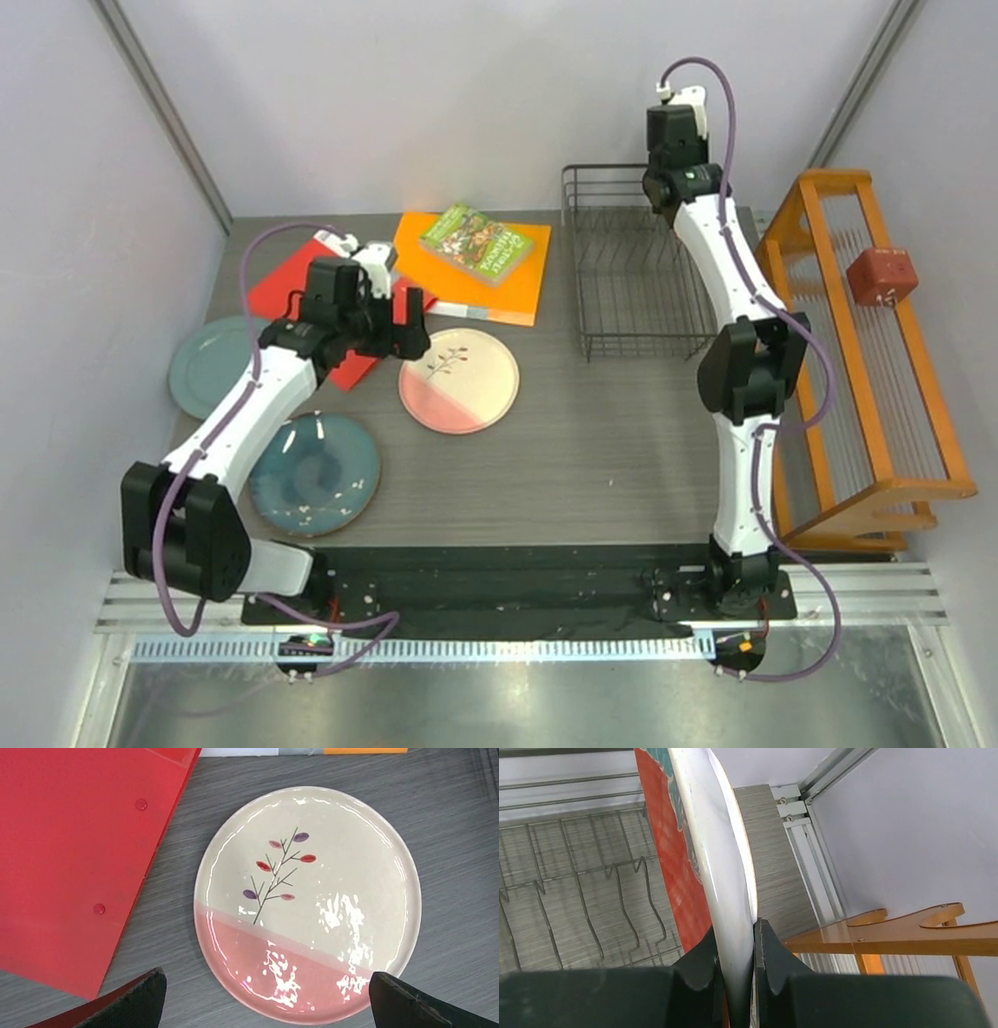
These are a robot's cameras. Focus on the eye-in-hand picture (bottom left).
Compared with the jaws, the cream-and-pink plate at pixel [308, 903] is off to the right.
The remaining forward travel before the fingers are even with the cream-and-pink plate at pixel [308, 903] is 14cm.
